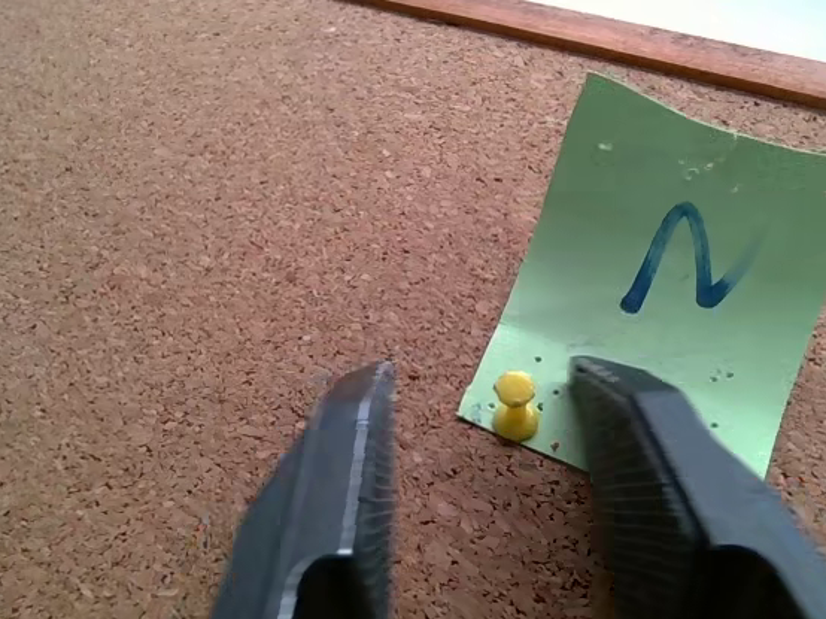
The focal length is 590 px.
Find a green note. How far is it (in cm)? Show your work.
Position in the image: (689, 242)
Opposite edges: (531, 244), (804, 348)
Apparent size = √((804 − 531)² + (348 − 244)²) = 292 px
Real size ≈ 5.3 cm
Depth = focal length × real size / apparent size = 590 × 5.3 / 292 = 10.7 cm
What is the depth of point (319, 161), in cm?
14.8
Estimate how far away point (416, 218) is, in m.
0.134
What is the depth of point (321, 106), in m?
0.163
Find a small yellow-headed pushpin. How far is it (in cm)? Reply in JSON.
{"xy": [515, 418], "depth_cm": 9.8}
